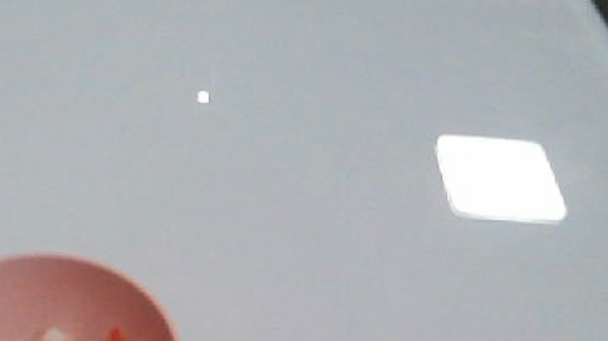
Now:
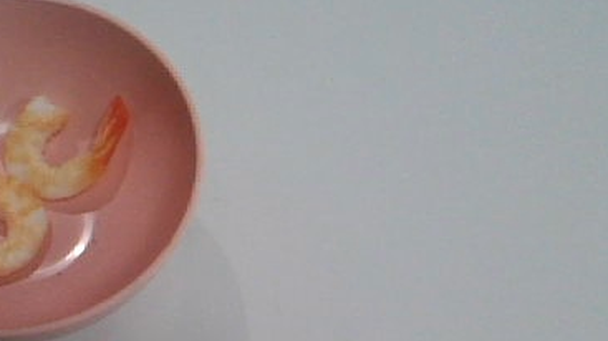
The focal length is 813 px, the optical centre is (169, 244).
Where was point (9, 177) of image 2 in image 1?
out of view
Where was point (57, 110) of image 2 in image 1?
[67, 338]
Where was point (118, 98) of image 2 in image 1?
[115, 329]
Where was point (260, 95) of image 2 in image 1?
[228, 328]
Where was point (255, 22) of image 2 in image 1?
[223, 273]
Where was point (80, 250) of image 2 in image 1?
out of view
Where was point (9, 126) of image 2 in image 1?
out of view
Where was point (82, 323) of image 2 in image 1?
out of view
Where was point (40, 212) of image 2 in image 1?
out of view
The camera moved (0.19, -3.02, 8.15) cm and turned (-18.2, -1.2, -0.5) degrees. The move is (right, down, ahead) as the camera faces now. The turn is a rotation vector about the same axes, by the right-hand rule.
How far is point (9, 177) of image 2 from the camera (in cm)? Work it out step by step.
In image 1: out of view, so can't triangulate
Depth ≈ 32.2 cm
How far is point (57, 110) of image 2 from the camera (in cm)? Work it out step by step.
In image 1: (67, 338)
Lens distortion: small
Corrected for the turn = (67, 338) rotated by (18.2, 1.2, 0.5) degrees = (83, 76)
Parallax in y = 76 − 110 = -34 px
Pixels from centre = 76 − 244 = -168 px
Depth = (focal length × move down − pixels from centre × move ahead) ÷ parallax = (813 × (-3.02) − (-168) × 8.15) ÷ (-34) = (-2455.26 − (-1369.2)) ÷ (-34) = -1086.06 ÷ (-34) = 31.9 cm
